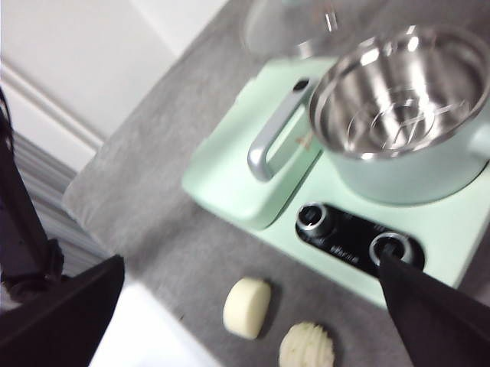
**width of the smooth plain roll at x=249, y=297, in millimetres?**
48

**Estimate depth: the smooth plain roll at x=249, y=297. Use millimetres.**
381

